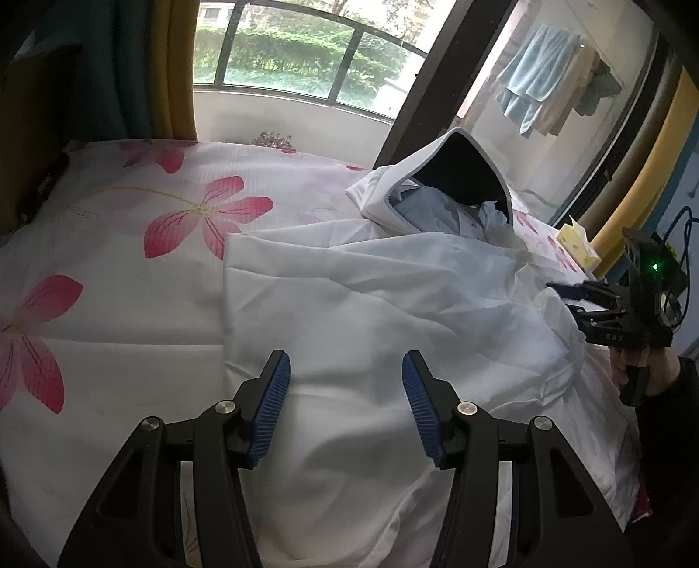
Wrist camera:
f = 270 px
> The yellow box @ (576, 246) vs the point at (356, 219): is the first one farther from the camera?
Yes
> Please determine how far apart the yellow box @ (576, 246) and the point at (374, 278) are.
Approx. 22.9 inches
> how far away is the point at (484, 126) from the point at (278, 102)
Approx. 60.1 inches
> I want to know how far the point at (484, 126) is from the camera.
Approx. 64.2 inches
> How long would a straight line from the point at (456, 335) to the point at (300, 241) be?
Approx. 4.7 inches
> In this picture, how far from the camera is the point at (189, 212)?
Approx. 6.4 inches
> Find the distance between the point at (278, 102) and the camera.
Approx. 50.4 inches
